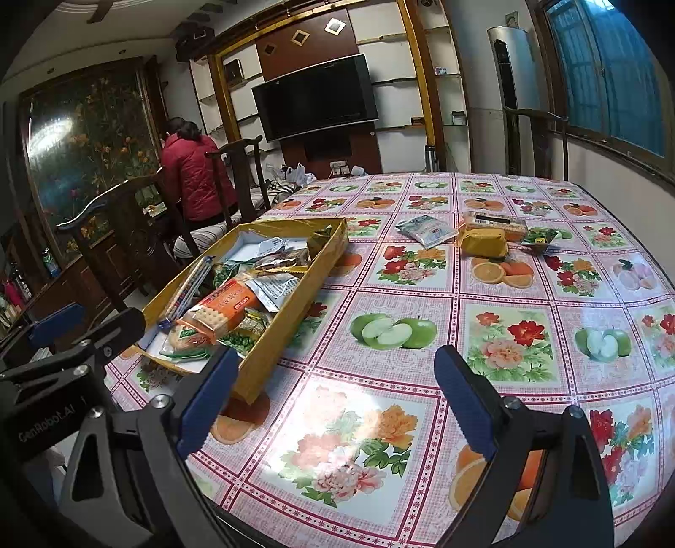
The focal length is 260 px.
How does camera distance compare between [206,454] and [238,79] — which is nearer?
[206,454]

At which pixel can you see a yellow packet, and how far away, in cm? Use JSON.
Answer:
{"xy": [483, 245], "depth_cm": 29.9}

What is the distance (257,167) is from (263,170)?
141.5cm

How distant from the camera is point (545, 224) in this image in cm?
34.5

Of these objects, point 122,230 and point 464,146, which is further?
point 464,146

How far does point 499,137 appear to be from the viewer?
166.2 centimetres

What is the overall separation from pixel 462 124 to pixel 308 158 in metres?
1.592

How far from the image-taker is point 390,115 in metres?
2.026

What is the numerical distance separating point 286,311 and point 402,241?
222 mm

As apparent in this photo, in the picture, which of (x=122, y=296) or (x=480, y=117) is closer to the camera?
(x=480, y=117)

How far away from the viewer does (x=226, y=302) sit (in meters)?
0.283

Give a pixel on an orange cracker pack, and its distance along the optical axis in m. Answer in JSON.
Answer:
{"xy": [223, 310], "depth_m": 0.271}

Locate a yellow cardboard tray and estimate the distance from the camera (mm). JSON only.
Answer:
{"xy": [295, 299], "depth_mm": 260}

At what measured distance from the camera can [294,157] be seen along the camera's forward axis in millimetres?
2586

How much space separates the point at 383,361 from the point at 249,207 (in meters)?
1.431

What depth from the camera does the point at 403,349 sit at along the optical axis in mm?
223

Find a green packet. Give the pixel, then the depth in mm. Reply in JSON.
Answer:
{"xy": [542, 236], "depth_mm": 267}

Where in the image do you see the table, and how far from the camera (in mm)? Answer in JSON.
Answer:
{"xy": [422, 380], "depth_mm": 191}

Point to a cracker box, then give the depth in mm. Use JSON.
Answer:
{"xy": [495, 224], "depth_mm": 337}

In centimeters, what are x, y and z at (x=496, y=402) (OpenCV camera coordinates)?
(5.4, 4.1, 6.7)

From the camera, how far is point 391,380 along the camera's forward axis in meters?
0.198

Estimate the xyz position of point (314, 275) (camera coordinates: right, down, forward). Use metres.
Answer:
(-0.024, -0.003, 0.300)

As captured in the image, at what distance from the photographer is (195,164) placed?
3.900 ft
